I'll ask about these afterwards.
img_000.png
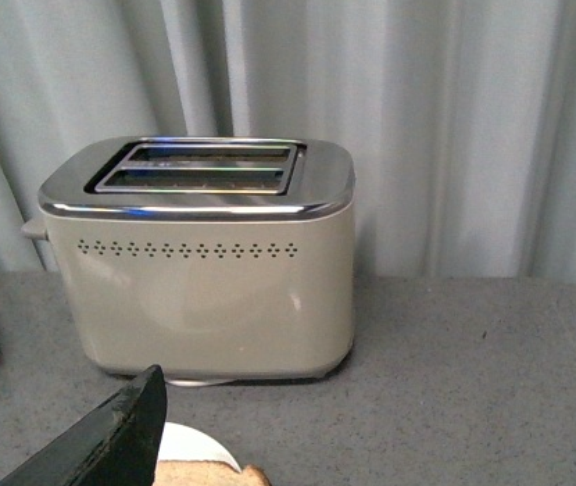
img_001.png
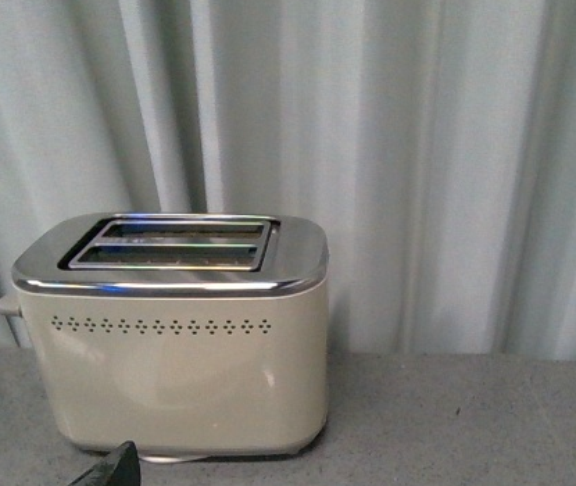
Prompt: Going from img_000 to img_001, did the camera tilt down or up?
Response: up

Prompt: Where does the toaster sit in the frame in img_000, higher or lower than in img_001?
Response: higher

